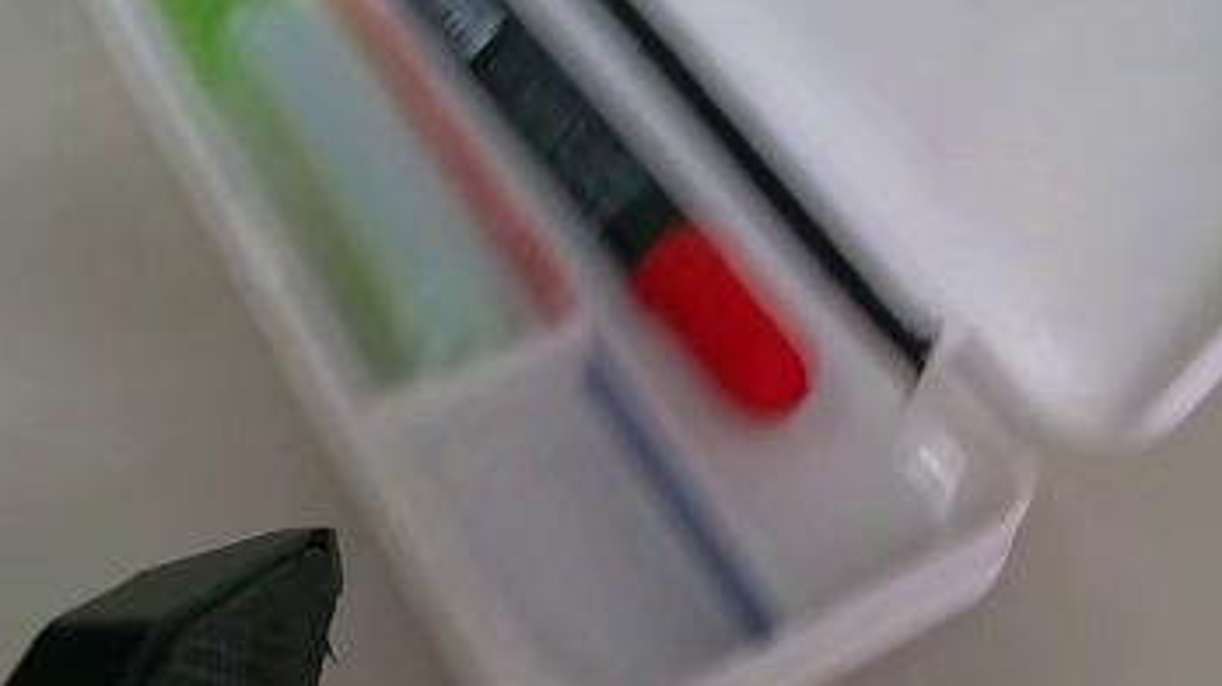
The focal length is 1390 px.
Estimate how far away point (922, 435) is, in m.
0.229
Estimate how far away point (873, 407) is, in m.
0.232
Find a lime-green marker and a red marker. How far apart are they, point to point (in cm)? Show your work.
Lime-green marker: at (397, 253), depth ~ 21.1 cm
Red marker: at (677, 271), depth ~ 22.4 cm
Offset across the image ~ 4.2 cm
Depth offset = 22.4 - 21.1 = 1.3 cm
Total distance = sqrt(offset across the image**2 + depth offset**2) = sqrt(4.2**2 + 1.3**2) = 4.4 cm
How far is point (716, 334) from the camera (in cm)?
22.2
